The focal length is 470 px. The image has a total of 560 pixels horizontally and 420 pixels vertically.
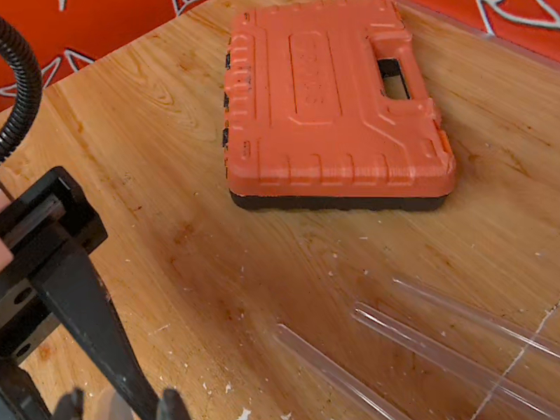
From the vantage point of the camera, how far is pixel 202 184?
51.2cm

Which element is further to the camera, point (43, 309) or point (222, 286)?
point (222, 286)

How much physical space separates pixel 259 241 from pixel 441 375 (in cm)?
16.4

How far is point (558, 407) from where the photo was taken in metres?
0.409

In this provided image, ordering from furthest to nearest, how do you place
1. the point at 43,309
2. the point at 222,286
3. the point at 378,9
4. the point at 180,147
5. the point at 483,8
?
the point at 483,8 → the point at 378,9 → the point at 180,147 → the point at 222,286 → the point at 43,309

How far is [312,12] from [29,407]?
0.547 meters

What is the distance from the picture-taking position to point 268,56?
0.550 m

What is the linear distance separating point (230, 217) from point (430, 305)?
7.00 inches

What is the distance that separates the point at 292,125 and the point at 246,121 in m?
0.044

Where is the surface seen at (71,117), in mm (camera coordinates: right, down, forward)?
(-271, -112, 571)

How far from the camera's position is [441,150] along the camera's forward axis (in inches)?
18.57

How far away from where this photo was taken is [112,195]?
0.500m

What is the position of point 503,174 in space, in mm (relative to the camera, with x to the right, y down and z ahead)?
(195, -35, 533)

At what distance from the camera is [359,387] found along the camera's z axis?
402 millimetres

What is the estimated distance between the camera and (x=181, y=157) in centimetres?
53.6

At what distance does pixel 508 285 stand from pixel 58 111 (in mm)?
507

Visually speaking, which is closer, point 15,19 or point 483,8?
point 15,19

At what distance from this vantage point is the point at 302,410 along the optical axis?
0.392 m

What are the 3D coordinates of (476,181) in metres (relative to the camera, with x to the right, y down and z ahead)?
(0.170, -0.029, 0.525)

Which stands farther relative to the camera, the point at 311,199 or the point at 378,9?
the point at 378,9

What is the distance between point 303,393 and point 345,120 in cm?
23.3

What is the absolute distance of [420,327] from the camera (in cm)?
43.6

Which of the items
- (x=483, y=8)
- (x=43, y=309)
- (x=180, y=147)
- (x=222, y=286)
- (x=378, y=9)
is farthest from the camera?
(x=483, y=8)
